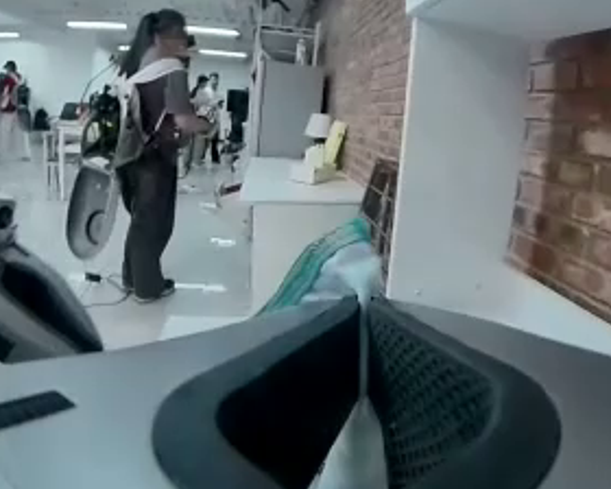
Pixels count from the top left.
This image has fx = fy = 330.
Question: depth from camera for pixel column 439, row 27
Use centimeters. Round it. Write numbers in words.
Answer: Forty-one centimetres.

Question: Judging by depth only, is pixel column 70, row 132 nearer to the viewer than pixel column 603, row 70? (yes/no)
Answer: No.

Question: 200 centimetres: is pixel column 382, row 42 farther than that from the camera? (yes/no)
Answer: No.

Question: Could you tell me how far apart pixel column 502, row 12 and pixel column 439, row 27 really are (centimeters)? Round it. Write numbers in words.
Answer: Eleven centimetres.

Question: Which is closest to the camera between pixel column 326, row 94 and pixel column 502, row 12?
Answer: Pixel column 502, row 12.

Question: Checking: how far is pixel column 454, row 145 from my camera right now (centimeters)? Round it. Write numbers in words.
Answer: Forty-nine centimetres.

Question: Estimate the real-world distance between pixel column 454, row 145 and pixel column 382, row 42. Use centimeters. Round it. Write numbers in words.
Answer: One hundred sixteen centimetres.

